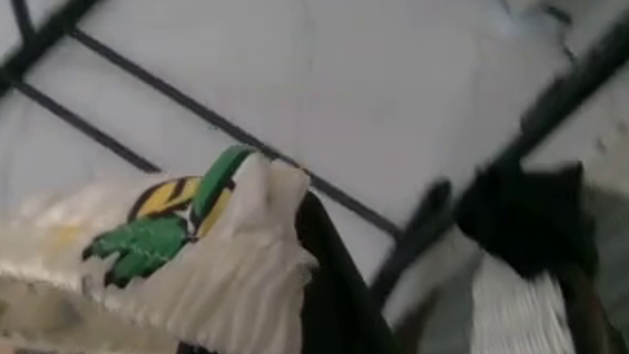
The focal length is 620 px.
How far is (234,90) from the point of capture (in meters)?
1.11

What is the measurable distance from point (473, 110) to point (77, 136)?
28.27 inches

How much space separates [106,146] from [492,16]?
0.81m

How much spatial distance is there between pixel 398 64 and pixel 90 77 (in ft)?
1.88

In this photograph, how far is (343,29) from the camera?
48.54 inches

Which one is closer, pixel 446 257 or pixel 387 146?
pixel 446 257

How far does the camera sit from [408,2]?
1297mm

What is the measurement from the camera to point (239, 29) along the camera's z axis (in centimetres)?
117.9

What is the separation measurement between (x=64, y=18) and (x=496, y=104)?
808mm

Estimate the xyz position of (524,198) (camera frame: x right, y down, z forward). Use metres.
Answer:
(0.160, 0.017, 0.511)

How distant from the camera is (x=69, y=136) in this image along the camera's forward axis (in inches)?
39.15

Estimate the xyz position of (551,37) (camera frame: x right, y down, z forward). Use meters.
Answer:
(0.462, -0.275, 1.339)

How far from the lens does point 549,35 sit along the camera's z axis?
134.0 centimetres

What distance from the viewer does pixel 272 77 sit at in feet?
3.76

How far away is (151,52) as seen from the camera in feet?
3.65

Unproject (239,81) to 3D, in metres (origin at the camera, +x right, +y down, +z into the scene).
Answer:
(-0.138, -0.172, 1.128)

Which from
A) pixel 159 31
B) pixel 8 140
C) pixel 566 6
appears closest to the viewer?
pixel 8 140

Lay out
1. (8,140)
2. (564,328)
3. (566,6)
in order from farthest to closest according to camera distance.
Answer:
(566,6) → (8,140) → (564,328)

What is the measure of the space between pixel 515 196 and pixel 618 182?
349 mm

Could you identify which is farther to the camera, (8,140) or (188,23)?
(188,23)

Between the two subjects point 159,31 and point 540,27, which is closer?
point 159,31

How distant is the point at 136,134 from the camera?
102.7cm

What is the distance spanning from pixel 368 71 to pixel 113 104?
47.3 cm
